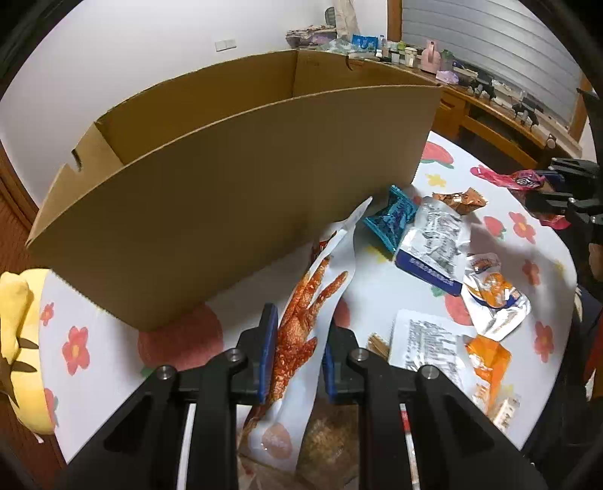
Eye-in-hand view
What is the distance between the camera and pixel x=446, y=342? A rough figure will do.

Its depth is about 122 millimeters.

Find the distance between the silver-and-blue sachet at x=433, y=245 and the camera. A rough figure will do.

171 millimeters or so.

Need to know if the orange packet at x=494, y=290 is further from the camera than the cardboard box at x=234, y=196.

yes

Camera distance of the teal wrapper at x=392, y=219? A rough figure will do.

Estimated at 185 millimeters.

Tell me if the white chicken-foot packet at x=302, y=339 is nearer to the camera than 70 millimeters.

no

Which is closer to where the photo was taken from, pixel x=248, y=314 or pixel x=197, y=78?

Should be pixel x=248, y=314.

